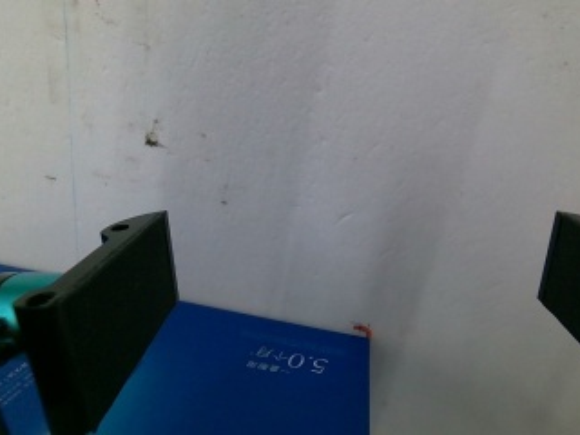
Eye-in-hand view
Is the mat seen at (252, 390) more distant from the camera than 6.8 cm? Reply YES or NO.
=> YES.
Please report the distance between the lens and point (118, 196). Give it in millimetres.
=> 193 mm.
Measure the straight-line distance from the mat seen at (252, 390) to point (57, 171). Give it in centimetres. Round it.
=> 14 cm.
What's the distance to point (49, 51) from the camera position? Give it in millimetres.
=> 180 mm.
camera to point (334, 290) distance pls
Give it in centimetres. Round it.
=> 19 cm.
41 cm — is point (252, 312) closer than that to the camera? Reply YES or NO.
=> YES.
